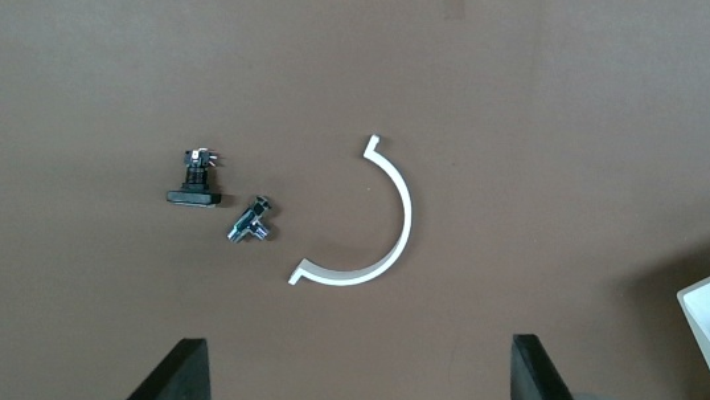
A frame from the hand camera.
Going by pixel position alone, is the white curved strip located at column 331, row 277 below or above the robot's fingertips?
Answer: The white curved strip located at column 331, row 277 appears above the robot's fingertips in the image.
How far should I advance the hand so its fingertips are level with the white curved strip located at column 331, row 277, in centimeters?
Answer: 41.2 cm more.
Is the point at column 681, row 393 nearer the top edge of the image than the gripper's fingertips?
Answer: No.
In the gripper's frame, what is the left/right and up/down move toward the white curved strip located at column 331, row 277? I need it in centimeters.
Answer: The gripper should go 6.4 cm to the left and 11.5 cm down.
